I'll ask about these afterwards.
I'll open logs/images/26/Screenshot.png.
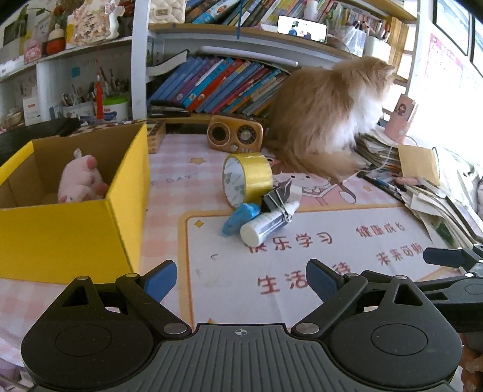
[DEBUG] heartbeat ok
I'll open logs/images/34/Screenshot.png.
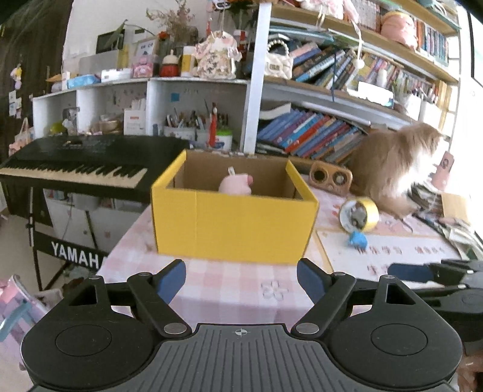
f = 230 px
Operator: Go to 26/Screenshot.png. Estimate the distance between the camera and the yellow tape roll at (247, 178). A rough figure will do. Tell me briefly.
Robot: Maybe 30 centimeters.
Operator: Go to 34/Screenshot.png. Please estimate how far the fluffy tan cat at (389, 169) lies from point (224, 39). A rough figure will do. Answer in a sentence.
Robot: It comes to 68 centimeters.
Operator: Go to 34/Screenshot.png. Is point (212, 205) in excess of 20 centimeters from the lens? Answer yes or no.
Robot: Yes.
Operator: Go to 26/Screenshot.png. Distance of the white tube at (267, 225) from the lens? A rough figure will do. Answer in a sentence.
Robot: I'd estimate 29 centimeters.
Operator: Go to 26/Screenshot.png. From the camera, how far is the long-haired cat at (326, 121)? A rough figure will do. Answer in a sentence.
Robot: The long-haired cat at (326, 121) sits about 47 centimeters away.
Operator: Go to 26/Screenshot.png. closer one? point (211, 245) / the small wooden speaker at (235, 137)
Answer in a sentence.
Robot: Point (211, 245) is closer to the camera.
